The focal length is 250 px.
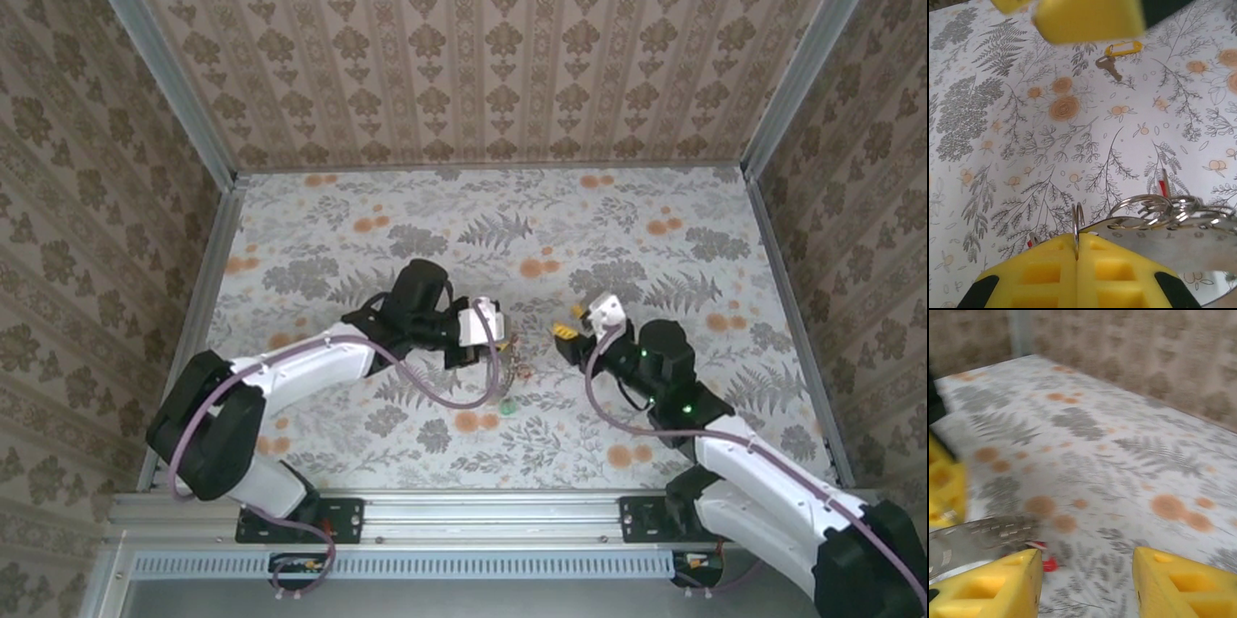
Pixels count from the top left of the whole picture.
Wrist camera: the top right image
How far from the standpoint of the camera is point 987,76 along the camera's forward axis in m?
0.378

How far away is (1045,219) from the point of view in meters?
0.242

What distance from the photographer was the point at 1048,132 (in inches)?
11.64

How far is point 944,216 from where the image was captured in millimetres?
268

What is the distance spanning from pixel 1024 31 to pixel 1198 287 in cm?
42.5

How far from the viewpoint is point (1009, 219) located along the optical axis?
0.820 feet

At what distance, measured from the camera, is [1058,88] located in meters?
0.329

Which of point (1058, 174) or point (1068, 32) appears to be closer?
point (1068, 32)

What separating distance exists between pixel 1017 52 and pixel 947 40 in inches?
7.02

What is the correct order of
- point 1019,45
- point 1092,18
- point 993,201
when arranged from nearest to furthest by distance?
point 1092,18 → point 993,201 → point 1019,45

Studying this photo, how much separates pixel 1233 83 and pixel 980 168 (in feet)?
0.980

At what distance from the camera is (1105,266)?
0.072 meters

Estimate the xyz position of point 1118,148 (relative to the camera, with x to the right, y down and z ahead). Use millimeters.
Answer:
(37, -6, 264)

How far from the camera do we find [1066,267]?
0.067 m

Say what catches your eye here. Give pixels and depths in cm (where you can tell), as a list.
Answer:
- keyring (1077, 221)
- yellow tag (1122, 49): 33.9 cm
- flat silvery band (1198, 241)

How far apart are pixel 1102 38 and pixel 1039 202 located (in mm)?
189

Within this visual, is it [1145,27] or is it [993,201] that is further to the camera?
[993,201]

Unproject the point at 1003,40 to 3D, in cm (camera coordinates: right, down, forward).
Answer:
(-13.6, -19.3, 41.8)
